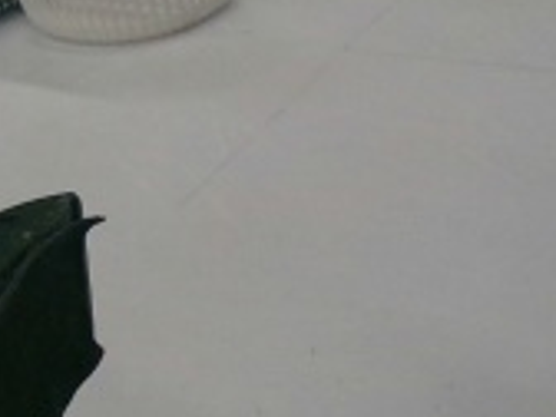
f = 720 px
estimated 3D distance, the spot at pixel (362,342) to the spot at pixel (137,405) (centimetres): 6
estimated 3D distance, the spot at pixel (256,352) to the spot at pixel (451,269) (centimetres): 6
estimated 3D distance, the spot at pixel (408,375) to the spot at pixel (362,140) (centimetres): 11
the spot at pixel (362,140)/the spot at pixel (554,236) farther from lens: spot at pixel (362,140)
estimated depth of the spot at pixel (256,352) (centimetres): 19
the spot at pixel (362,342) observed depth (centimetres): 19
